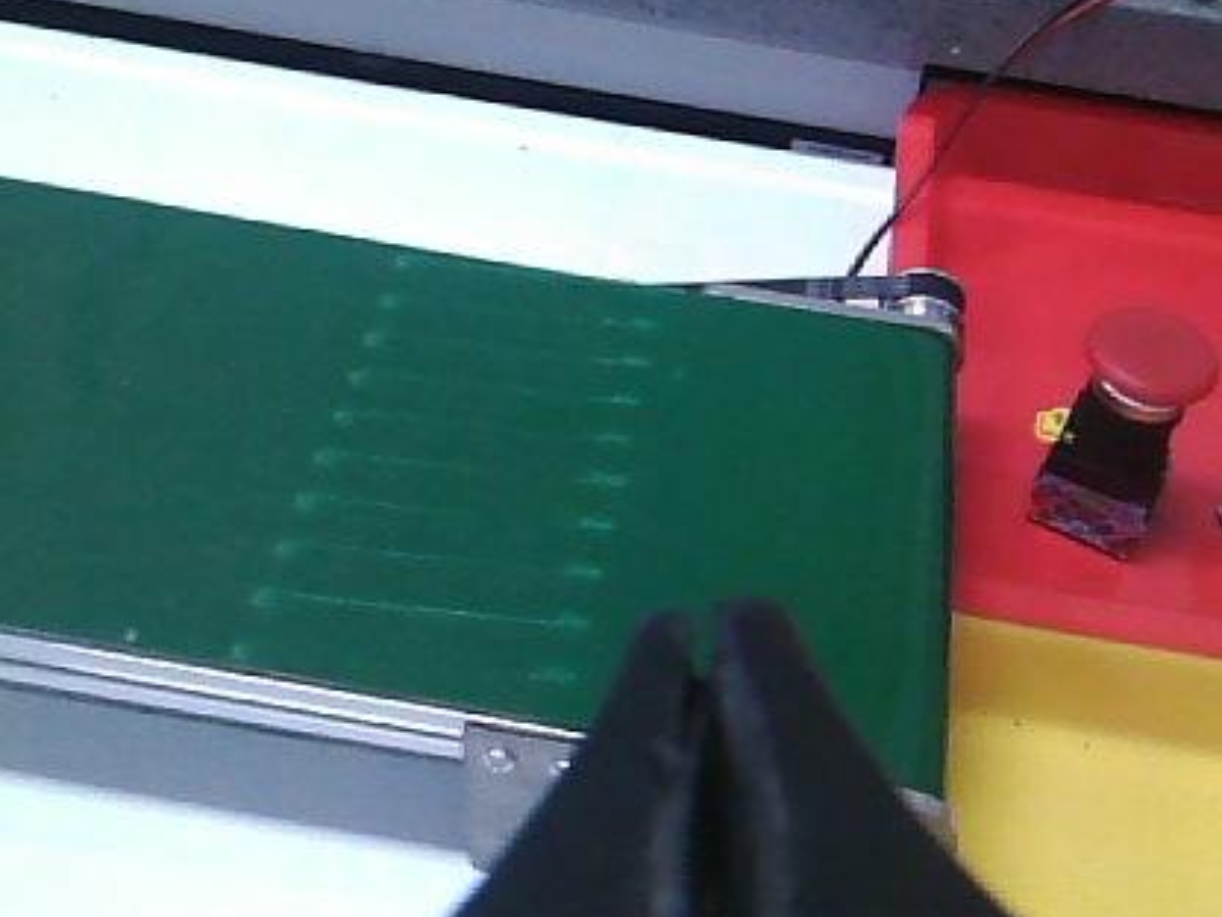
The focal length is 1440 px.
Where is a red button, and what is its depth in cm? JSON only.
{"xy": [1152, 354], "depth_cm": 41.8}
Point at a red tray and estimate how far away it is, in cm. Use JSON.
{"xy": [1073, 207], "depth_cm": 58.4}
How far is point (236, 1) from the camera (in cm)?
59.7
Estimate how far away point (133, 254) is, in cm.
42.3
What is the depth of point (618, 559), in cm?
36.4
